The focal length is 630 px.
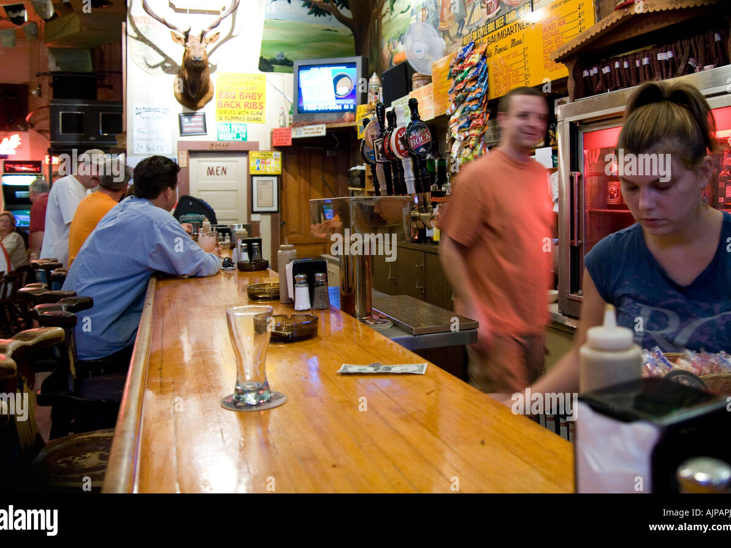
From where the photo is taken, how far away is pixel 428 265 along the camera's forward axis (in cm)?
506

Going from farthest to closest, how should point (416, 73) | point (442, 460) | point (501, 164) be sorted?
point (416, 73) → point (501, 164) → point (442, 460)

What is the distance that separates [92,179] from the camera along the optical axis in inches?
199

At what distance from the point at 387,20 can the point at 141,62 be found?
3093mm

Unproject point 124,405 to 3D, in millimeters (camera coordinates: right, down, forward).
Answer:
(-506, 276, 1312)

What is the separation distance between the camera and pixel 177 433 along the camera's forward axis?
1193 millimetres

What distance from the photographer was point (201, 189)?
807 cm

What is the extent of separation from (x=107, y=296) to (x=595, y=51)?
2778mm

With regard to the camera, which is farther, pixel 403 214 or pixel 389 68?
pixel 389 68

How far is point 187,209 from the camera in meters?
6.84

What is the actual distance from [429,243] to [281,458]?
433 centimetres

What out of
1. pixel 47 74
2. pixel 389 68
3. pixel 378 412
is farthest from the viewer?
pixel 47 74

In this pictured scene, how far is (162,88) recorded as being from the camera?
7805mm

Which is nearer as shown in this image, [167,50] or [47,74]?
[167,50]

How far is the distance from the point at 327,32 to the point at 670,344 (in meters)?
7.63

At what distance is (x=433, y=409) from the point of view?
1.31 metres

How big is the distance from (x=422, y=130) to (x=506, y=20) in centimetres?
205

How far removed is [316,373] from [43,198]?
7.05 m

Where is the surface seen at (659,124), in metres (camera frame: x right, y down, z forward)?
(0.62, -0.31, 1.32)

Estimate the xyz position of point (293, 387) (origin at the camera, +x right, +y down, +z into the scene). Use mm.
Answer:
(-172, 270, 1494)

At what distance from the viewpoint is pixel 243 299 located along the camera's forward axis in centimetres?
284

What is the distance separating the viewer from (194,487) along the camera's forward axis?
0.96 metres

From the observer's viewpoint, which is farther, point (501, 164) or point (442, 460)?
point (501, 164)
